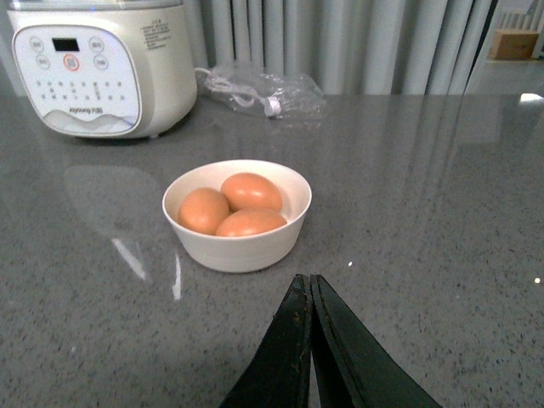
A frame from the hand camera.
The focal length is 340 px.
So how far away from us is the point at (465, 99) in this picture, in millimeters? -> 644 mm
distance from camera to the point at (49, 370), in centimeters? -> 19.8 cm
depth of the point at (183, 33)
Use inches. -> 18.9 in
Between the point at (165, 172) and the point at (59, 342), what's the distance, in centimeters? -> 23.0 cm
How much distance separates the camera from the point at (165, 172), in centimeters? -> 40.5 cm
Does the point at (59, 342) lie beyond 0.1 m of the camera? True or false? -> true
